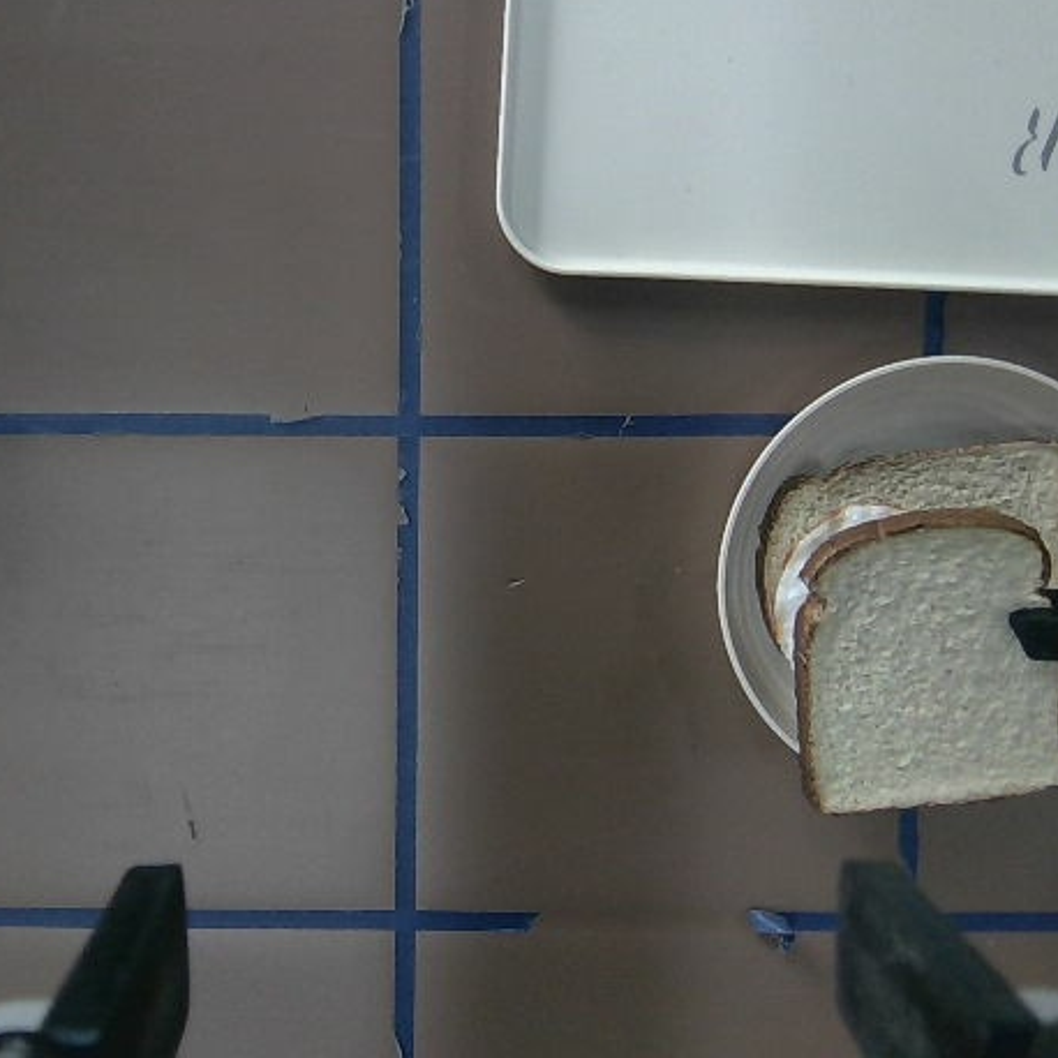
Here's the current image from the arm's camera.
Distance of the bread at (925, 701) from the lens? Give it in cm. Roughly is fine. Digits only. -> 46
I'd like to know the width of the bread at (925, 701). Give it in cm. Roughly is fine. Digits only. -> 9
